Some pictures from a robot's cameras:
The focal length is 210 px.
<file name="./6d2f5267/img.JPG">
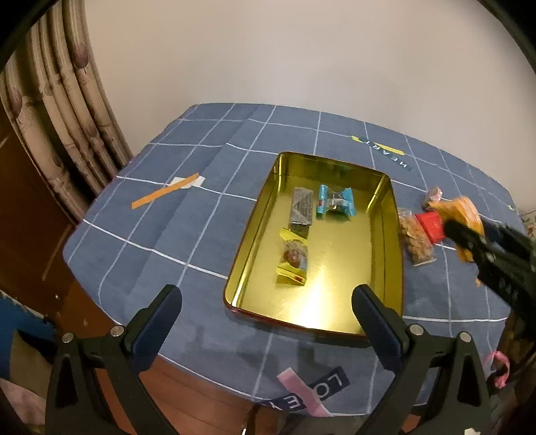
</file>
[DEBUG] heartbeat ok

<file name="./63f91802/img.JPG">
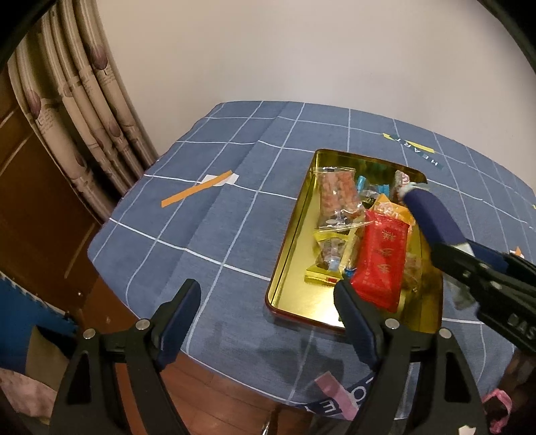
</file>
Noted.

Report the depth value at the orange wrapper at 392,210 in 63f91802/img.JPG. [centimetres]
~21.9 centimeters
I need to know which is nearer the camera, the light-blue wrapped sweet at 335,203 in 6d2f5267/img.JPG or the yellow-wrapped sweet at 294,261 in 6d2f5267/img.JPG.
the yellow-wrapped sweet
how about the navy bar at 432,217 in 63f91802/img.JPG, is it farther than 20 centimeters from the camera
no
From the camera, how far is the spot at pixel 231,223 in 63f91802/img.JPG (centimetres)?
~28.1 centimeters
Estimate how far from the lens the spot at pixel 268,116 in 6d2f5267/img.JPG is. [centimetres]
~47.3 centimeters
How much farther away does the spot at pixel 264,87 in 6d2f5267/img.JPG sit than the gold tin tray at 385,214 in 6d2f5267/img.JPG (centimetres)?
~21.3 centimeters
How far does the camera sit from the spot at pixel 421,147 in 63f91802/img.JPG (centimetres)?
~34.7 centimeters
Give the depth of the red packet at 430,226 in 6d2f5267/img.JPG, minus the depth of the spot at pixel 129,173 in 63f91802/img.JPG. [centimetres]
-54.9 centimeters
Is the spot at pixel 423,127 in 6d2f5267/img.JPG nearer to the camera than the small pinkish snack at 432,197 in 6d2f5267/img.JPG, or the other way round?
the small pinkish snack at 432,197 in 6d2f5267/img.JPG
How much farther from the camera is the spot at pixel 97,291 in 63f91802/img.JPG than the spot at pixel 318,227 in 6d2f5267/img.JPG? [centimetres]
52.3 centimeters
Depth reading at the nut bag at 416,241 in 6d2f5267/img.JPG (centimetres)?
~23.7 centimeters
